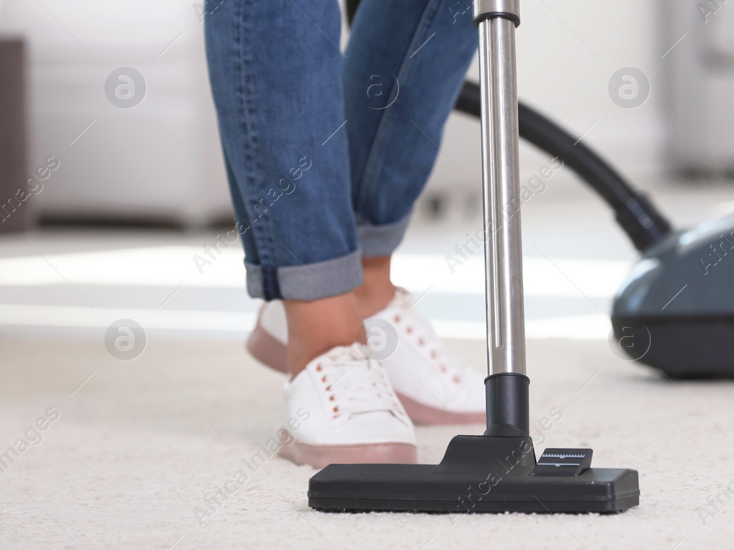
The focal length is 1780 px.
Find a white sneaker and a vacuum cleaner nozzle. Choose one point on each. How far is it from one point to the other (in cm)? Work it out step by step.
White sneaker: at (404, 365), depth ≈ 167.8 cm
Vacuum cleaner nozzle: at (481, 481), depth ≈ 134.6 cm
Difference across the image ≈ 9.7 cm
Depth difference = 167.8 − 134.6 = 33.2 cm
Distance = √(difference across the image² + depth difference²) = √(9.7² + 33.2²) = 34.6 cm
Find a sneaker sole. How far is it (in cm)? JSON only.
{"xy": [412, 406], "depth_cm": 167.9}
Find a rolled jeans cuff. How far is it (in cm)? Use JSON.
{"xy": [305, 278], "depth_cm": 152.5}
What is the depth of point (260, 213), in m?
1.518
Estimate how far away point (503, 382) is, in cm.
134.6
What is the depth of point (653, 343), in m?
1.800
